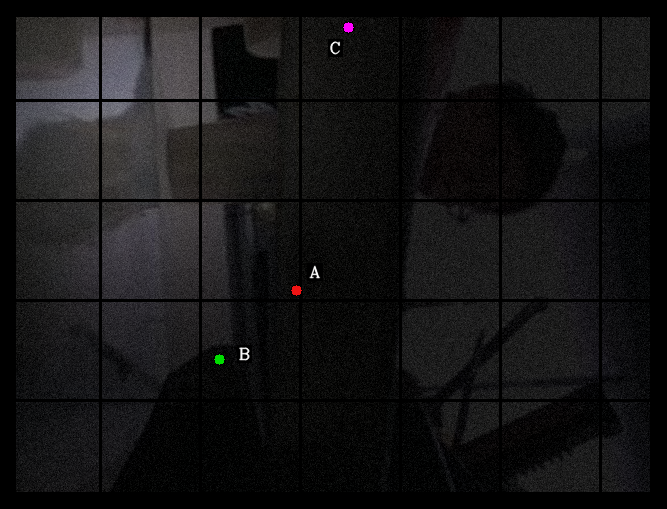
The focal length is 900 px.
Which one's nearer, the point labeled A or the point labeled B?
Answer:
point labeled A
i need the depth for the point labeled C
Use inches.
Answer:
2.3
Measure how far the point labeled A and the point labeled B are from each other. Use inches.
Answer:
1.2
